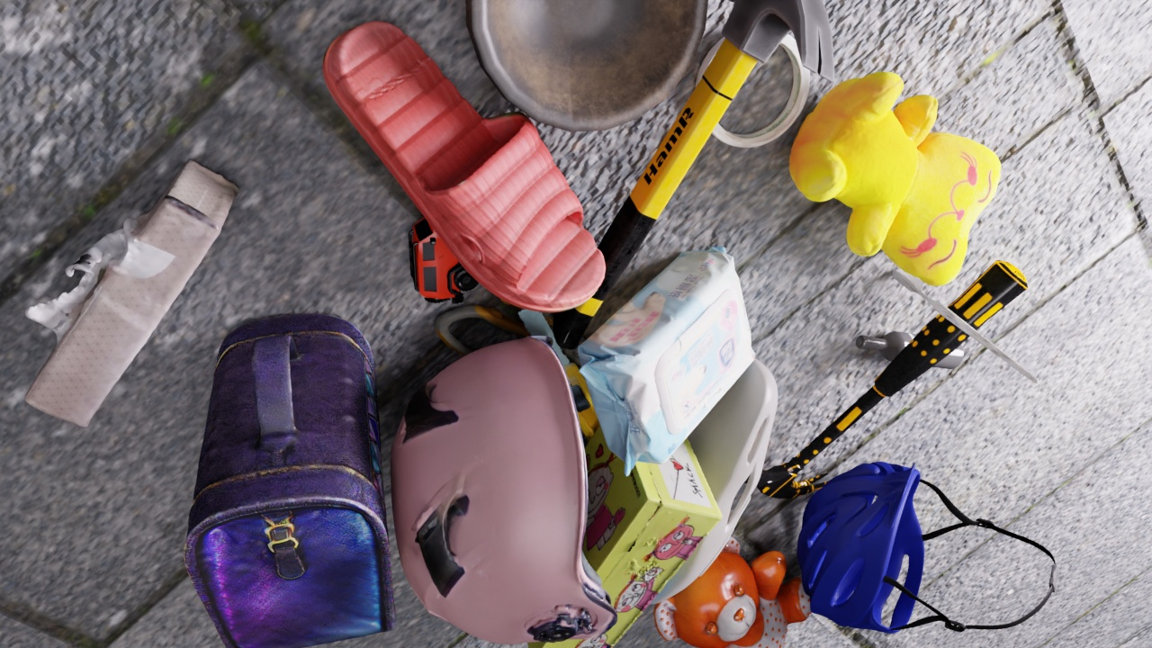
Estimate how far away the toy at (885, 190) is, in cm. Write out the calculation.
Edge pixels: (805, 117), (975, 221)
True size ≈ 16.4 cm
Apparent size = sqrt((975 - 805)^2 + (221 - 117)^2) = 199 px
Focal length ≈ 830 px
Distance = focal length * true size / apparent size = 830 * 16.4 / 199 = 68.4 cm
